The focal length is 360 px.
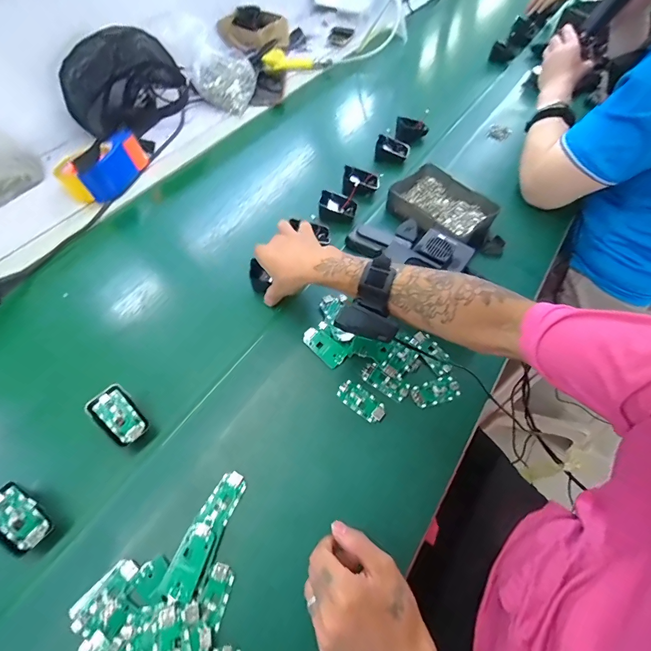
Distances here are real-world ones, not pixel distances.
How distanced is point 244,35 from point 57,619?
130.3 cm

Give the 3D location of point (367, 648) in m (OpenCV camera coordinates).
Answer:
(0.034, 0.266, 0.297)

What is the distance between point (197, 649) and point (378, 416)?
279 mm

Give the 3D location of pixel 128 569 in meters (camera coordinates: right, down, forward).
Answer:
(-0.193, 0.239, 0.354)

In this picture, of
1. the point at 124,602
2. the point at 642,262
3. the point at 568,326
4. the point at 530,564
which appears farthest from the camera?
the point at 642,262

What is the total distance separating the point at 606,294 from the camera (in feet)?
2.269

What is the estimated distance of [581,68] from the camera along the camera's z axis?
0.676 meters

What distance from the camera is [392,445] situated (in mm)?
431

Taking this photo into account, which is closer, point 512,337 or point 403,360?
point 512,337

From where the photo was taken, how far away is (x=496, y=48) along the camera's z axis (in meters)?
1.001

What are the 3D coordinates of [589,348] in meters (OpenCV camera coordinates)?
(0.208, 0.018, 0.284)

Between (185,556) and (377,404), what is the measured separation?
0.857ft

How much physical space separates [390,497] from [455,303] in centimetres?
22.9

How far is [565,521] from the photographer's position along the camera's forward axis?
459mm

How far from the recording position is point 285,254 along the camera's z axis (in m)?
0.447

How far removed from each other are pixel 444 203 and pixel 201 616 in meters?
0.668

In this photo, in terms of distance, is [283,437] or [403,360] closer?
[283,437]

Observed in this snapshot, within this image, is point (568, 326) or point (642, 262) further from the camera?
point (642, 262)

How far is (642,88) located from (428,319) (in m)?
0.464

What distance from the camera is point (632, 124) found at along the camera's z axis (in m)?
0.506

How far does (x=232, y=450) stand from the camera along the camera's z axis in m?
0.411

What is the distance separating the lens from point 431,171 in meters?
0.655

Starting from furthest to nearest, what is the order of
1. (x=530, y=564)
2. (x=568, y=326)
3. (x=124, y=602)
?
(x=530, y=564) > (x=124, y=602) > (x=568, y=326)
